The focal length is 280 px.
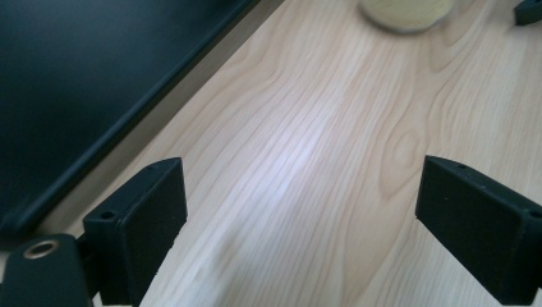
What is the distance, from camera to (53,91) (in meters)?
0.194

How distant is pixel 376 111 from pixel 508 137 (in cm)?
9.3

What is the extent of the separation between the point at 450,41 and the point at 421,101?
7.6 cm

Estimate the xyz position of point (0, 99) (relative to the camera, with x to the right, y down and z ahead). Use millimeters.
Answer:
(-186, -38, 190)

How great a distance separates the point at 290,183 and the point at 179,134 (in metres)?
0.085

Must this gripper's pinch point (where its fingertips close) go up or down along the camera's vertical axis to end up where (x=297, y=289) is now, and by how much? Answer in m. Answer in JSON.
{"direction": "down", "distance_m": 0.065}

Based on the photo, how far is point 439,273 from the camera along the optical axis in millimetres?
153

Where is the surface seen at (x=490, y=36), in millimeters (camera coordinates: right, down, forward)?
(190, -102, 239)

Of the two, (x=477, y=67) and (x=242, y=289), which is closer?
(x=242, y=289)

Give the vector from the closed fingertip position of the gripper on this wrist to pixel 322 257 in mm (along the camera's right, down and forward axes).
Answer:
(19, 51, 43)

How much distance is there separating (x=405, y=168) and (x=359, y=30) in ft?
0.418

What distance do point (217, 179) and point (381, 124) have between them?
0.395 ft

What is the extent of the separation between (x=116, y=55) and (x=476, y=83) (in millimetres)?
279

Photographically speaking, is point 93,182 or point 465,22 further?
point 465,22

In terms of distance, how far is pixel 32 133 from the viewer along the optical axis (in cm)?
17.9

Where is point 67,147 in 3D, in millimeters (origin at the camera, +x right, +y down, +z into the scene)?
(-129, -4, 174)

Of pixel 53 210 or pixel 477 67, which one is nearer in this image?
pixel 53 210

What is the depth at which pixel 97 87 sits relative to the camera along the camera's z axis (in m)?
0.196

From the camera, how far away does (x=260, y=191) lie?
174mm

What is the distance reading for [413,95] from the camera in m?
0.210

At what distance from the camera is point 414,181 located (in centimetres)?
18.1

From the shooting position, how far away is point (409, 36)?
0.237m

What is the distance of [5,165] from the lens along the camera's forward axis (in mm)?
168

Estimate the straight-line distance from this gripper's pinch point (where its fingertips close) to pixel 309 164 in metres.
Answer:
0.071

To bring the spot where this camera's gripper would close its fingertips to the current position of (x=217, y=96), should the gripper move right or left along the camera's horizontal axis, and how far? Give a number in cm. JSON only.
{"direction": "left", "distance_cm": 4.9}
